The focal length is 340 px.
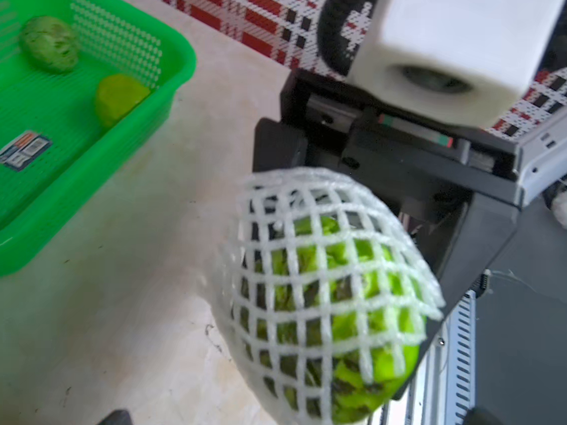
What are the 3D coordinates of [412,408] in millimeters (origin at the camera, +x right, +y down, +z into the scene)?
(149, 212, 372)

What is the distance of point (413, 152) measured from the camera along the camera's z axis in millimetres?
137

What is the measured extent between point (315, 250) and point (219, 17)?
28.41 inches

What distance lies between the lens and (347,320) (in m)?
0.10

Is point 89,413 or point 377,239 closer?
point 377,239

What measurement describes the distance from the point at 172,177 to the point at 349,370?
41.3 centimetres

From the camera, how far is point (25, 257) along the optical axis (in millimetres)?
347

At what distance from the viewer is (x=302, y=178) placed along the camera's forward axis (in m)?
0.12

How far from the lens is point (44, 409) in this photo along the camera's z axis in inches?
11.68

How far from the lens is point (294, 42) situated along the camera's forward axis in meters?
0.69

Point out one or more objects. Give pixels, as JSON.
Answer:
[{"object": "white foam net", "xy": [326, 298]}]

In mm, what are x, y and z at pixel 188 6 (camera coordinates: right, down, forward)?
(-188, -385, 718)

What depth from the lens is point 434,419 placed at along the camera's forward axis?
36.9 cm

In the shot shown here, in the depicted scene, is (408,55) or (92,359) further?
(92,359)

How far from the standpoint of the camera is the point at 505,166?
0.14m

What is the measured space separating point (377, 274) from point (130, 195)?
0.40m

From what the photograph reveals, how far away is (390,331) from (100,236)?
385mm

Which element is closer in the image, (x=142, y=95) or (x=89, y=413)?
(x=89, y=413)
